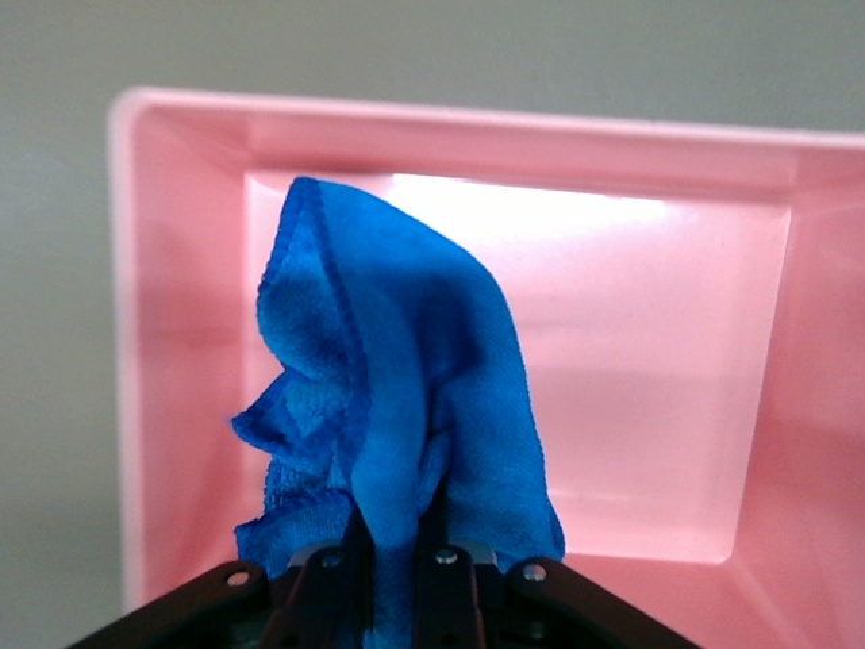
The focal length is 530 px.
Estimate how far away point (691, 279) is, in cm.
28.8
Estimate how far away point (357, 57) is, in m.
0.277
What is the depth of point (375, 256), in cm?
15.9
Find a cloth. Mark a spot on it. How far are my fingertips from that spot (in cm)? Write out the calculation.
Where the fingertips would meet: pixel (401, 517), depth ≈ 16.4 cm
Cloth: pixel (398, 399), depth ≈ 14.9 cm
Ahead = object depth - fingertip depth = 14.9 - 16.4 = -1.5 cm
Right of the fingertips ≈ 0.0 cm
Down from the fingertips ≈ -3.9 cm
Straight-line distance = √(ahead² + right² + down²) = √((-1.5)² + 0.0² + (-3.9)²) = 4.2 cm
